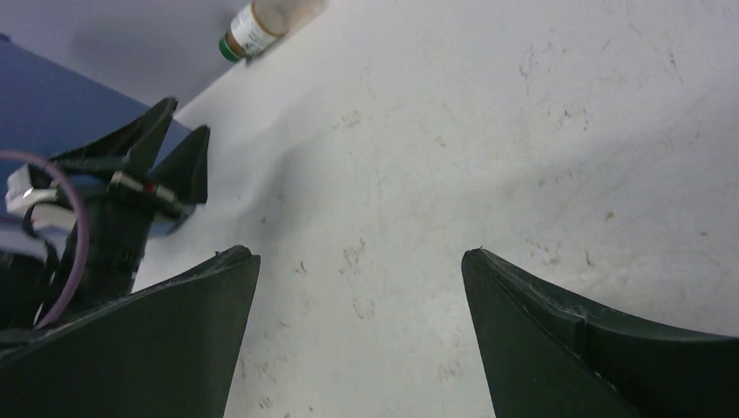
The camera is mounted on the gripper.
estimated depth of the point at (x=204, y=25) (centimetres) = 54
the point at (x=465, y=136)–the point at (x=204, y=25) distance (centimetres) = 44
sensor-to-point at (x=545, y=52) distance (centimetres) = 27
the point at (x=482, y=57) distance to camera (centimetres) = 30
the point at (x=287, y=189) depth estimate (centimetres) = 43
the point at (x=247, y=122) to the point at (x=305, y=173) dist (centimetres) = 17
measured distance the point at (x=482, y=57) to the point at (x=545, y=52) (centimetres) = 5
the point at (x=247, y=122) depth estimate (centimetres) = 52
